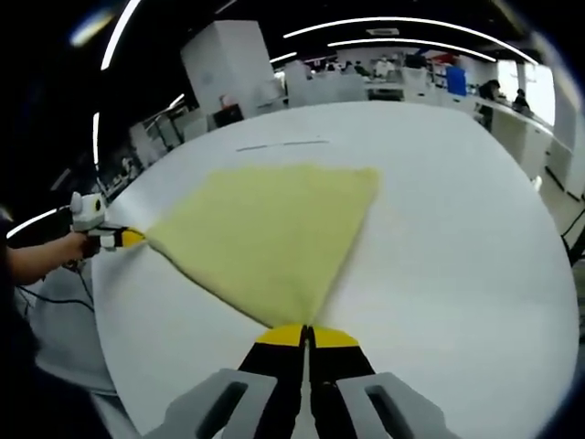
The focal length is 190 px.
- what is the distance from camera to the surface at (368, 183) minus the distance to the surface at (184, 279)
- 36 mm.
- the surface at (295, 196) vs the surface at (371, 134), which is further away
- The surface at (371, 134).
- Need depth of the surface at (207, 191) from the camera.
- 339 mm.
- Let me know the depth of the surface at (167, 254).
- 228 mm.
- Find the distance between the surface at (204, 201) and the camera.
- 308 mm.
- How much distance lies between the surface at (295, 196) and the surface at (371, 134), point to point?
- 257 mm.
